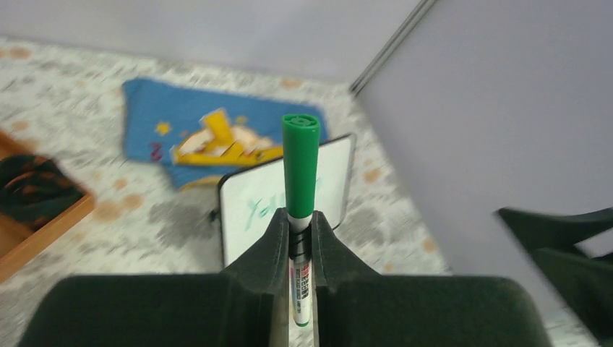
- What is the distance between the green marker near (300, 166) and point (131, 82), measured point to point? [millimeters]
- Around 646 millimeters, point to point.
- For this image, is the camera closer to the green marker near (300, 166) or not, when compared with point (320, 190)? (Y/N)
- Y
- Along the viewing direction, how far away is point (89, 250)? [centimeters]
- Maybe 45 centimeters.
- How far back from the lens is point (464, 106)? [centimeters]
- It's about 80 centimeters away.
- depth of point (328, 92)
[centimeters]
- About 97 centimeters from the camera.
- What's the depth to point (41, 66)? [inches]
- Maybe 22 inches.
